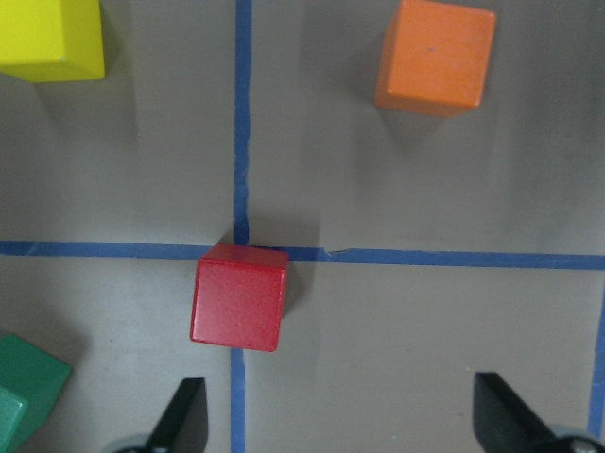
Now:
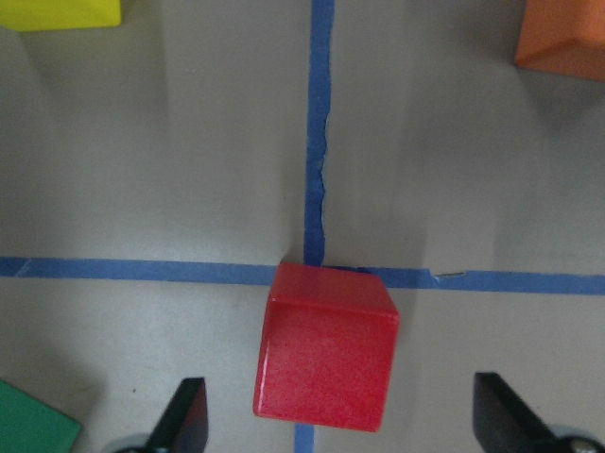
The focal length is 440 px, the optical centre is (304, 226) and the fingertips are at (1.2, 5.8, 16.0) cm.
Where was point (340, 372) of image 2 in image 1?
[248, 308]
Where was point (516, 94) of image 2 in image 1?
[377, 125]
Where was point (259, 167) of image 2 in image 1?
[201, 176]
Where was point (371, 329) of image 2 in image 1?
[267, 279]
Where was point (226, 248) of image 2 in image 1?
[178, 233]
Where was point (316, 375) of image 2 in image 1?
[231, 310]
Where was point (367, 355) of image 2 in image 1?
[265, 296]
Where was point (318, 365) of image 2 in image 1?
[232, 304]
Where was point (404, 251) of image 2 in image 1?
[305, 235]
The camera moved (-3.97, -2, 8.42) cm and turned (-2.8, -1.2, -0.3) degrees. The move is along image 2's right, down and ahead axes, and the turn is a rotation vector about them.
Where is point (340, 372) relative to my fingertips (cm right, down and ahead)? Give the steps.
Match in image 1: (248, 308)
Lens distortion: small
Without the rotation = (248, 308) rotated by (2.8, 1.2, 0.3) degrees = (257, 285)
Disparity in y = 285 - 372 = -87 px
Pixels from centre = 285 - 226 = 59 px
Depth = (focal length × move down - pixels from centre × move ahead) / disparity = (440 × (-2) - 59 × 8.42) / (-87) = (-880 - 496.78) / (-87) = -1376.78 / (-87) = 15.8 cm
Right of the camera = (x - centre x) × depth / focal length = (340 - 304) × 15.8 / 440 = 1.3 cm
Down from the camera = (y - centre y) × depth / focal length = (372 - 226) × 15.8 / 440 = 5.2 cm
From the fingertips = (right, down, depth) - fingertips = (1.3, 5.2, 15.8) - (1.2, 5.8, 16.0) = (0.1, -0.6, -0.2) cm
Would the fingertips close on that exact spot? yes
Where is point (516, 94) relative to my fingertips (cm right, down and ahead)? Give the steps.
Match in image 1: (377, 125)
Lens distortion: small
Without the rotation = (377, 125) rotated by (2.8, 1.2, 0.3) degrees = (388, 102)
Disparity in x = 388 - 516 = -128 px
Pixels from centre = 388 - 304 = 84 px
Depth = (focal length × move right - pixels from centre × move ahead) / disparity = (440 × (-3.97) - 84 × 8.42) / (-128) = (-1746.8 - 707.28) / (-128) = -2454.08 / (-128) = 19.2 cm
Right of the camera = (x - centre x) × depth / focal length = (516 - 304) × 19.2 / 440 = 9.3 cm
Down from the camera = (y - centre y) × depth / focal length = (94 - 226) × 19.2 / 440 = -5.8 cm
From the fingertips = (right, down, depth) - fingertips = (9.3, -5.8, 19.2) - (1.2, 5.8, 16.0) = (8.1, -11.6, 3.2) cm
Would the fingertips close on that exact spot? no
